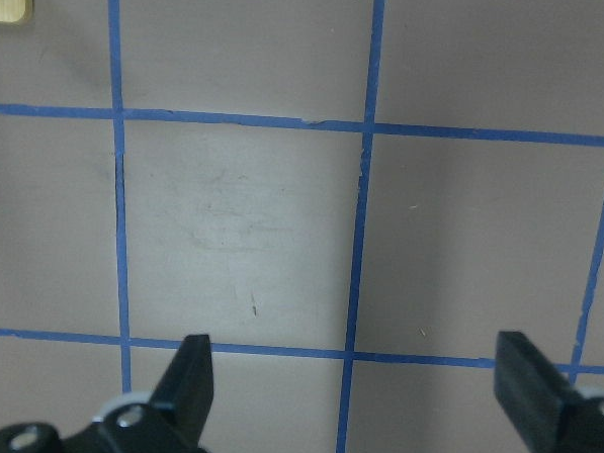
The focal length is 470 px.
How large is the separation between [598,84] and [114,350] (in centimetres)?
54.6

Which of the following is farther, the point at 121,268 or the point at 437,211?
the point at 121,268

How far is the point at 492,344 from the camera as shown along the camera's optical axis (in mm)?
487

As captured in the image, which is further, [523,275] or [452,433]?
[452,433]

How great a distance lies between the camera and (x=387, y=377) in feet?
1.648

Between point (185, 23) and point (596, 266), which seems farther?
point (596, 266)

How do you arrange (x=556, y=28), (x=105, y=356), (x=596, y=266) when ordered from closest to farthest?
1. (x=556, y=28)
2. (x=596, y=266)
3. (x=105, y=356)

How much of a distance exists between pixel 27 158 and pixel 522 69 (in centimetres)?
47.5

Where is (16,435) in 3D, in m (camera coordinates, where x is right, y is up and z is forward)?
(-0.055, -0.041, 0.093)

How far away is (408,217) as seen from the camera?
1.515 feet

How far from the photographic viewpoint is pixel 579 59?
41.9 cm

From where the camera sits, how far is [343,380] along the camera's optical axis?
0.506 meters

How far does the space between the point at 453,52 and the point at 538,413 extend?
0.380m

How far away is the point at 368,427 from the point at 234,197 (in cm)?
29.0

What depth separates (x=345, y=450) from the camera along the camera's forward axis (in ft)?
1.723

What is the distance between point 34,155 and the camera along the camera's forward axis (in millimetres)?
467

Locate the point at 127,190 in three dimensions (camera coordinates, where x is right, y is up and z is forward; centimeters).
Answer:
(-17.0, 3.5, 47.0)

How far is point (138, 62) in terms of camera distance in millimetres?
442

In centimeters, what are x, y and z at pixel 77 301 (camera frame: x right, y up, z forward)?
(-23.3, -7.8, 50.0)

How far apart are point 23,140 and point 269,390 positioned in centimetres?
35.3

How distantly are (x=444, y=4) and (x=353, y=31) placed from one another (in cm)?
8.4

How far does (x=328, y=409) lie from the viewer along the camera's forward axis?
0.514 metres

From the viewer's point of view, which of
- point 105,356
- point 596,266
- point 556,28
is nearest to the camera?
point 556,28
